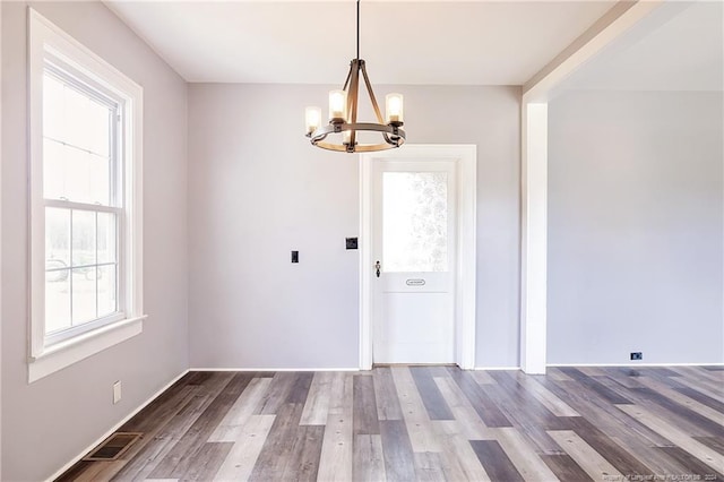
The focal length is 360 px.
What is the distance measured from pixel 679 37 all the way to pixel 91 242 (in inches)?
169

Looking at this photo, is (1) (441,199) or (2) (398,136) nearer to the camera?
(2) (398,136)

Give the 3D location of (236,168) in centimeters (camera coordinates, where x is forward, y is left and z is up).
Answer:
(344, 118, 69)

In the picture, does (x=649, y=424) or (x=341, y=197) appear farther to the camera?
(x=341, y=197)

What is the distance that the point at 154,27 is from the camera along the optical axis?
2.53 meters

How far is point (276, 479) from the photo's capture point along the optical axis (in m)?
1.92

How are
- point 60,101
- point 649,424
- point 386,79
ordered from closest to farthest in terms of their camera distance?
point 60,101
point 649,424
point 386,79

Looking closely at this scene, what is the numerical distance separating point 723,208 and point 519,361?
8.35ft

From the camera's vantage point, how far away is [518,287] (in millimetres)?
3490

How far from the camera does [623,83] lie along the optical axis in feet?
11.2

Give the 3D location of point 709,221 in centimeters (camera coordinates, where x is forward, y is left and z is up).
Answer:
(360, -345, 20)

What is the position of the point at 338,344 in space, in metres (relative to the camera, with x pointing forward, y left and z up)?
(3.50, 0.22, -1.00)

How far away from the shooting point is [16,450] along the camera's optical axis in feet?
5.56

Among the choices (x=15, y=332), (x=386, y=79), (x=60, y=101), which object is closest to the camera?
(x=15, y=332)

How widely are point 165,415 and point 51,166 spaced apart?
1.79 m

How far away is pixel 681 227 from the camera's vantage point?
3592 millimetres

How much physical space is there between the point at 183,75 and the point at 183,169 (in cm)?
83

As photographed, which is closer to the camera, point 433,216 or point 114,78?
point 114,78

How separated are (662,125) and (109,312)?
507 cm

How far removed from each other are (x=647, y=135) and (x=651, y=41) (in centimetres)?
117

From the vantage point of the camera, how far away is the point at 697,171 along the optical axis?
11.8ft

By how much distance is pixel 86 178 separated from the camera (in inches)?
87.6

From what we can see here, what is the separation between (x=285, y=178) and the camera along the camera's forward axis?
3.45 meters
